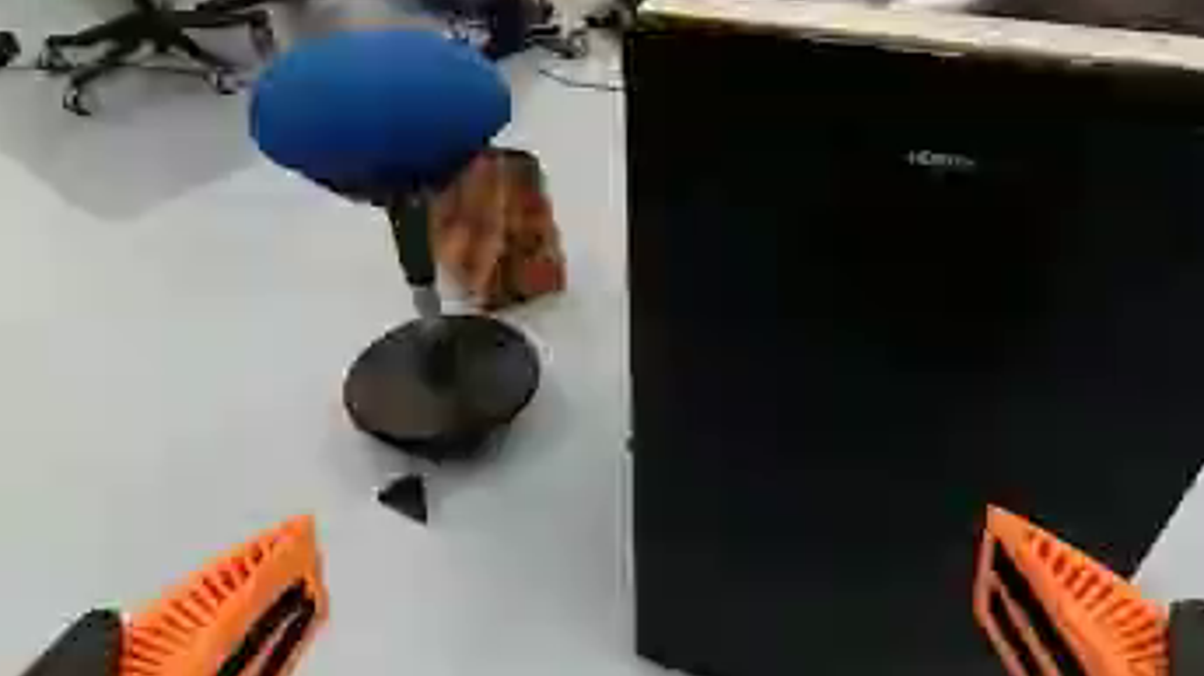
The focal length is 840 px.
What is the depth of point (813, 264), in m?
0.61
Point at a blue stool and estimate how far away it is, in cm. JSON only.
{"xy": [379, 117], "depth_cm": 93.3}
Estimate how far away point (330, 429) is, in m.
1.38
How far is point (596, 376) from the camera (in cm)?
147.3
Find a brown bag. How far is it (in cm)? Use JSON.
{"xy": [495, 239], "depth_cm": 150.4}
